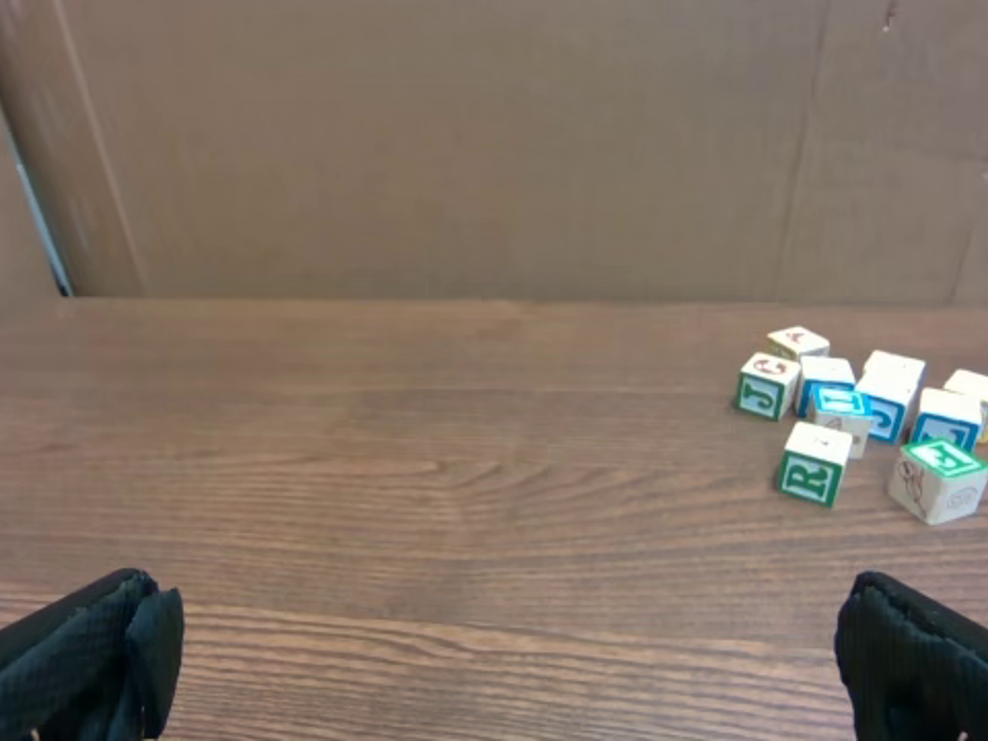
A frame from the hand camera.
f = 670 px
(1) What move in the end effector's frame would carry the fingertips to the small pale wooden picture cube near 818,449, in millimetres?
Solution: 177 millimetres right, then 120 millimetres down, then 227 millimetres forward
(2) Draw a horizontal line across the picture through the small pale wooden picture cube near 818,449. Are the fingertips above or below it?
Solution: below
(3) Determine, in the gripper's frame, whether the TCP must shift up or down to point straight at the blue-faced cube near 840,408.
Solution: down
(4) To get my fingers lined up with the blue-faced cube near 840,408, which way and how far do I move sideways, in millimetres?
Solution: 206 millimetres right
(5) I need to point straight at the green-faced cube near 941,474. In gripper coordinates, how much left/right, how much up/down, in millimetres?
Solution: 228 millimetres right, then 119 millimetres down
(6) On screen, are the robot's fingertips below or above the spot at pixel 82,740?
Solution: above
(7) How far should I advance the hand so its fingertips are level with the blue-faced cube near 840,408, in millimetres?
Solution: 264 millimetres
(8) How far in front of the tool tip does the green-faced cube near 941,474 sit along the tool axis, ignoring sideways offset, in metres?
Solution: 0.203 metres
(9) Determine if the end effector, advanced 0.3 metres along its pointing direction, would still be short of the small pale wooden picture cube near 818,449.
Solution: no
